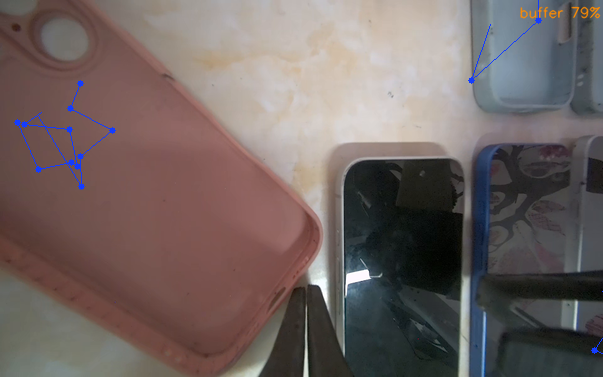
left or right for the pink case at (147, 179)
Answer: left
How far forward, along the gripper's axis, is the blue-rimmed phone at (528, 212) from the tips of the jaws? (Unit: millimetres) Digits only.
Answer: 47
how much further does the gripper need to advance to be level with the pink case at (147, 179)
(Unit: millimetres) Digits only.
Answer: 9
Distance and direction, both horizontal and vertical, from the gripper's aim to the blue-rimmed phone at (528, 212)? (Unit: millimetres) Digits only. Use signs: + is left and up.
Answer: -141, 12
